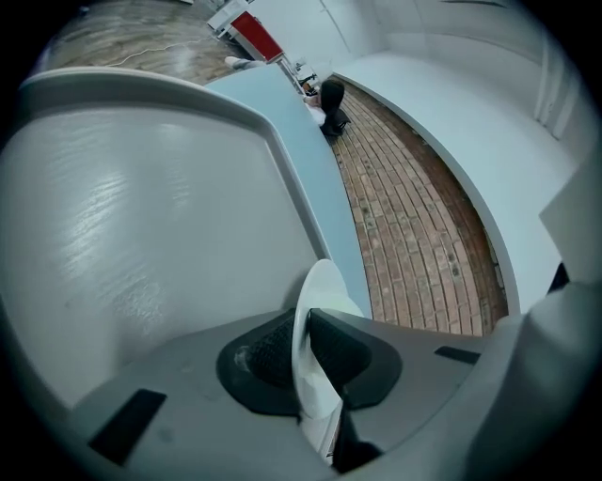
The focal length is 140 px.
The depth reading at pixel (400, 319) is 538 mm.
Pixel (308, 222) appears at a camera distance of 176 mm.
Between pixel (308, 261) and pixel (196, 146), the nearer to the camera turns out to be pixel (196, 146).
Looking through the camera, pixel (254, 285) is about 95 mm away.
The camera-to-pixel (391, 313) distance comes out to 569 mm.
